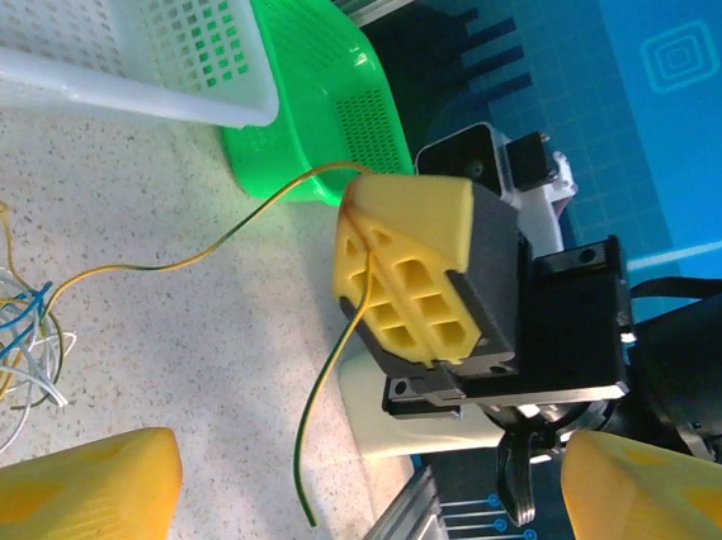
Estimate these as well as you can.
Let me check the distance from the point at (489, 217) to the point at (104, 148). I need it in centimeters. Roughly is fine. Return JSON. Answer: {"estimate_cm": 32}
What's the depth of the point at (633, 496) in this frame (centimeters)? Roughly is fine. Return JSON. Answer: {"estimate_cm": 7}
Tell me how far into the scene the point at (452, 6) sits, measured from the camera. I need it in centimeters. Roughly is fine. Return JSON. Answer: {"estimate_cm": 74}
